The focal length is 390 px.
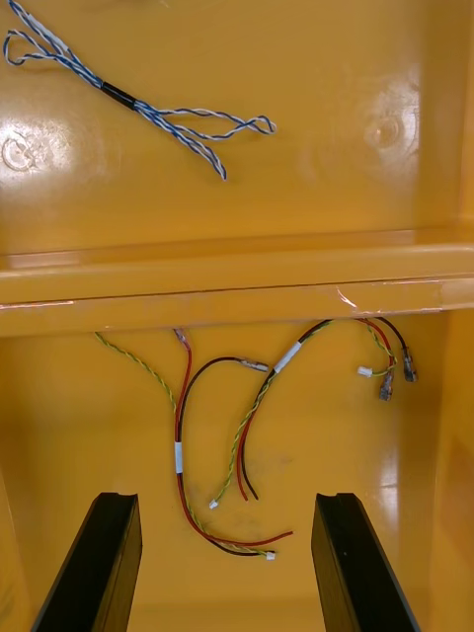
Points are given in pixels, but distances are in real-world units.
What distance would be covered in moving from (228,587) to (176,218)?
26.6cm

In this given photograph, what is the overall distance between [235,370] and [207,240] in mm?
84

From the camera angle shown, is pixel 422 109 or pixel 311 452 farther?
pixel 311 452

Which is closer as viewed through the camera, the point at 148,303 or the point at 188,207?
the point at 148,303

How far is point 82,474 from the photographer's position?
0.870ft

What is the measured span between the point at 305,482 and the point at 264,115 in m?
0.235

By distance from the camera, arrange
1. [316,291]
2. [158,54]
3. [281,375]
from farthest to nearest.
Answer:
[281,375], [158,54], [316,291]

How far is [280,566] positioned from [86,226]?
0.271 meters

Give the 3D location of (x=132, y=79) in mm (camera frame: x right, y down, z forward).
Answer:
(-52, -129, 211)

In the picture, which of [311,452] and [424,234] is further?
[311,452]

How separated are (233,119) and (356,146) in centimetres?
7.2

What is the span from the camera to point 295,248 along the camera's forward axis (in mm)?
183

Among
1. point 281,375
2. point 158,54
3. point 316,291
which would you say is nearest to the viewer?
point 316,291

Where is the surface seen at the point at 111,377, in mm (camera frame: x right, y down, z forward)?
(-75, 40, 250)

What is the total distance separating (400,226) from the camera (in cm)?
23.0

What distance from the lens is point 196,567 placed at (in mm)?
282

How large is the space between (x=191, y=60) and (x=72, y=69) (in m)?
0.064

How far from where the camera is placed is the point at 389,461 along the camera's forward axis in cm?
26.5

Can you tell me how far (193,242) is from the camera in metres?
0.230

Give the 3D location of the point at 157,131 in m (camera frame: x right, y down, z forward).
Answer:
(-0.040, -0.103, 0.217)

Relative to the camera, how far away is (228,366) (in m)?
0.249

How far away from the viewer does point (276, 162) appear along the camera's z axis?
8.72 inches

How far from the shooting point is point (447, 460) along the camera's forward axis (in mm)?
257
